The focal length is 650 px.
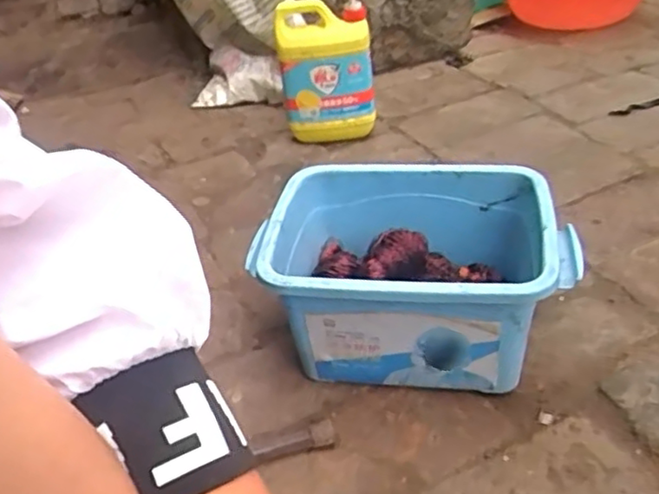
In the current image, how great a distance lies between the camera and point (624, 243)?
0.782m

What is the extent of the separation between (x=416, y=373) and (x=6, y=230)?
45.0cm

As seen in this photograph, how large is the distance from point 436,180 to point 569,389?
244 millimetres

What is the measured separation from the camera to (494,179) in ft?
2.160

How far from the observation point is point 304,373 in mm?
669

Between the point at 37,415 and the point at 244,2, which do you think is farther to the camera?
the point at 244,2

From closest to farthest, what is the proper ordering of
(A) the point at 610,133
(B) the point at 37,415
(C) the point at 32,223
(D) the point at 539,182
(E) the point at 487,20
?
(B) the point at 37,415 < (C) the point at 32,223 < (D) the point at 539,182 < (A) the point at 610,133 < (E) the point at 487,20

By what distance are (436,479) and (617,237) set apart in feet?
1.287

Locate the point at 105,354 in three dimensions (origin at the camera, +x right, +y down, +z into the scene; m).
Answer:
(-0.085, 0.041, 0.248)

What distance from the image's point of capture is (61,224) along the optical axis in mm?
257

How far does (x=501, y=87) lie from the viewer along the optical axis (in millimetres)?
1177

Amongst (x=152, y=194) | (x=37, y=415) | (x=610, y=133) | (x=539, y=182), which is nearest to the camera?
(x=37, y=415)

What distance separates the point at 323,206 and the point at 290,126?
1.324 feet

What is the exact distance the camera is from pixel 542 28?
4.522ft

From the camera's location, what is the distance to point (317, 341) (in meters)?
0.627

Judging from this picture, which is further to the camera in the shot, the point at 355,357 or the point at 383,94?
the point at 383,94

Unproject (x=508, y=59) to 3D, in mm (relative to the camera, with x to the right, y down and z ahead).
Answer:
(348, -365, 1271)

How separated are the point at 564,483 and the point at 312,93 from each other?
2.226 ft

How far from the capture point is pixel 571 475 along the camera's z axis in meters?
0.562

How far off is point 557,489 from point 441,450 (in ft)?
0.339

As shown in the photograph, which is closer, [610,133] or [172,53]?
[610,133]

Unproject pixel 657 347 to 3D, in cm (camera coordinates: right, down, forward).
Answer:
(32.5, 10.0, 64.8)

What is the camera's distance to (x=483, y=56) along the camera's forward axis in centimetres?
129.2
